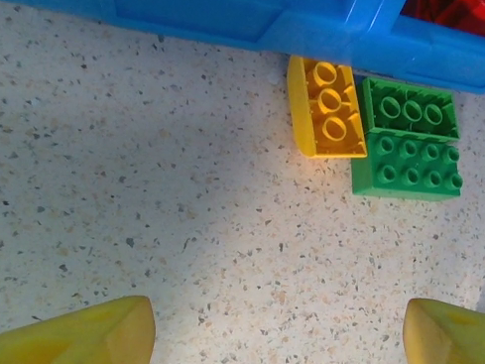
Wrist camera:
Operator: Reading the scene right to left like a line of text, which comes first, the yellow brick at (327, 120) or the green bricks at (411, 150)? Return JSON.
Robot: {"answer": "the green bricks"}
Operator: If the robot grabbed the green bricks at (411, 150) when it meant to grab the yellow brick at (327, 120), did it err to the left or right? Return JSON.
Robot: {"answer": "right"}
